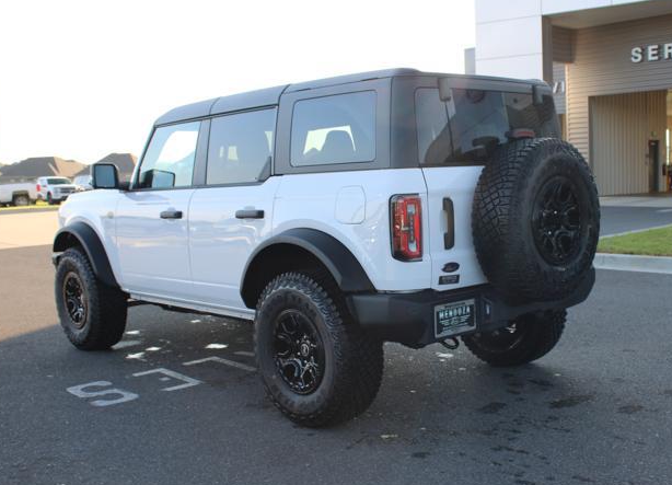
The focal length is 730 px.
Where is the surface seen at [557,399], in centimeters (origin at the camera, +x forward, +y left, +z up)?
(470, -142, -100)

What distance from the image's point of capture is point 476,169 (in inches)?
167

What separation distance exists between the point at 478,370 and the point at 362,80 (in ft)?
7.90

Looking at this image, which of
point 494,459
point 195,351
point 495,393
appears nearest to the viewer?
point 494,459

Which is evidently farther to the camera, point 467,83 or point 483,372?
point 483,372

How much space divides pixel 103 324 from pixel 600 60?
2273 cm

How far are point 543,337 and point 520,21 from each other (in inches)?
789

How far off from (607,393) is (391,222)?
203 cm

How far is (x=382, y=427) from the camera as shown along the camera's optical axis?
4.28m

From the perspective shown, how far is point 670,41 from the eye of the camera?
2320 cm

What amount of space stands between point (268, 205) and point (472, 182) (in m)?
1.27

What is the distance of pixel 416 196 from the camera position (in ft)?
12.9

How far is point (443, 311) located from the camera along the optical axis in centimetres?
399

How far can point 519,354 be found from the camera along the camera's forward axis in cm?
531

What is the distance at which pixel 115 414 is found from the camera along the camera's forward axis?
466 centimetres

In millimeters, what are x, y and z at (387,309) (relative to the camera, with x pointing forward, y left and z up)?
(3879, -275, -354)

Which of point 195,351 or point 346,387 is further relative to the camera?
point 195,351

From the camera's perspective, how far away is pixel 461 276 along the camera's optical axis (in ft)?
13.6

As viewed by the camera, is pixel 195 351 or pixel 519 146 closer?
pixel 519 146

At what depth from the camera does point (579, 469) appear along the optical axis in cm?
361

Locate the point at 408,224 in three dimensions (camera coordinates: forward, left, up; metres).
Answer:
(3.91, -0.39, 0.09)

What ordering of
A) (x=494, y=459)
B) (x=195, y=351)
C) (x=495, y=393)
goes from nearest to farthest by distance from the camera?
1. (x=494, y=459)
2. (x=495, y=393)
3. (x=195, y=351)

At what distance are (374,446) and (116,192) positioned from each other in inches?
132
